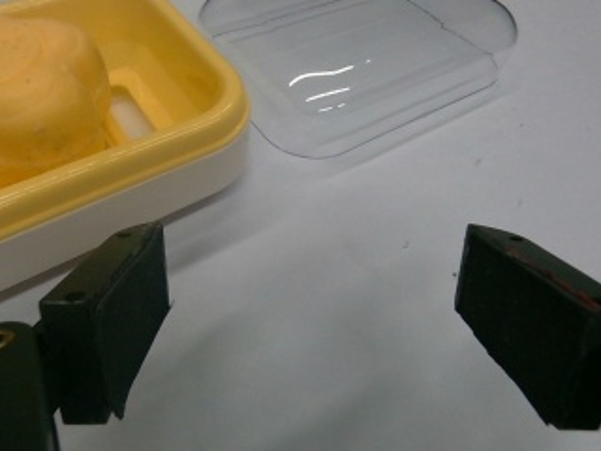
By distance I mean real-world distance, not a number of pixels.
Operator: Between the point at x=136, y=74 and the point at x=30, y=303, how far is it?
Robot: Between the point at x=30, y=303 and the point at x=136, y=74, the distance is 9.6 centimetres.
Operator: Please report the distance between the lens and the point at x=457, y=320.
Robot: The camera sees the point at x=457, y=320 at a depth of 12.6 centimetres.
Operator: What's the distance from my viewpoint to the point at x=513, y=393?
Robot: The point at x=513, y=393 lies at roughly 11.6 centimetres from the camera.
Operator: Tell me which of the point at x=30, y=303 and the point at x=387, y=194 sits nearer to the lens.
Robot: In this photo, of the point at x=30, y=303 and the point at x=387, y=194, the one closer to the camera is the point at x=30, y=303.
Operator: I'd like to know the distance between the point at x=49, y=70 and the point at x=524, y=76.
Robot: In the real scene, the point at x=49, y=70 and the point at x=524, y=76 are separated by 20.6 centimetres, point to point.
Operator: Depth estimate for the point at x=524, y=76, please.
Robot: The distance between the lens and the point at x=524, y=76 is 20.6 centimetres.
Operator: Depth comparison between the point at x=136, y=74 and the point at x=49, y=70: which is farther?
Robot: Measured from the camera, the farther of the point at x=136, y=74 and the point at x=49, y=70 is the point at x=136, y=74.
